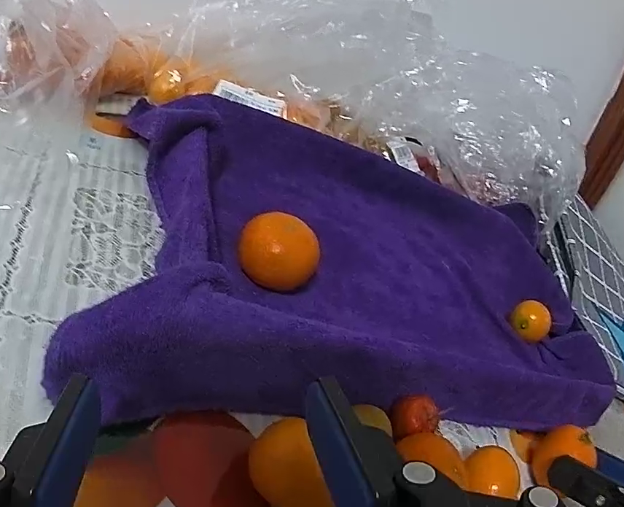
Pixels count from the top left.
Between the spot at (x=159, y=121) and the spot at (x=225, y=397), the one closer to the camera is the spot at (x=225, y=397).
Going straight from the spot at (x=52, y=314) to the spot at (x=159, y=121) covers 5 inches.
From where the picture was taken, the spot at (x=285, y=85) is about 15 inches away.
The spot at (x=135, y=303) is at a depth of 5 inches.
Measured from the camera, the farther of the spot at (x=512, y=492) and the spot at (x=365, y=429) is the spot at (x=512, y=492).
A string stretched from the spot at (x=512, y=492) to the spot at (x=285, y=85) would measure 14 inches.
By my estimate, the spot at (x=52, y=314) is 6 inches from the camera.
